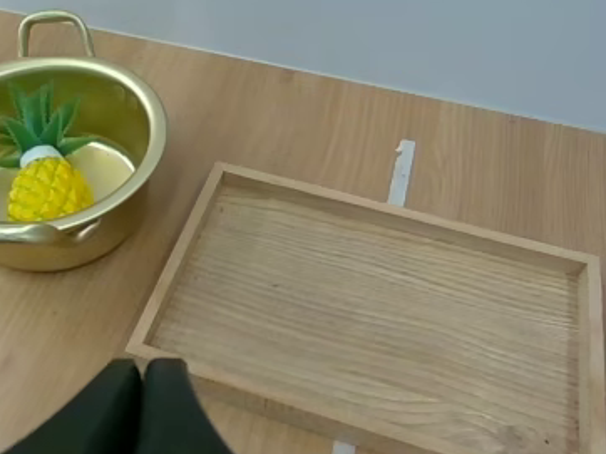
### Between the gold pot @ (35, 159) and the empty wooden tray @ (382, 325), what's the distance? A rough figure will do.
247 millimeters

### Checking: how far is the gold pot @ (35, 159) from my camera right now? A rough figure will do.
409 millimeters

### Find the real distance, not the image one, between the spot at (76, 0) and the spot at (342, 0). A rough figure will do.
244 millimeters

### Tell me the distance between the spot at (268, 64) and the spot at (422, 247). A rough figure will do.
228 millimeters

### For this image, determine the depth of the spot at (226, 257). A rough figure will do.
431 millimeters

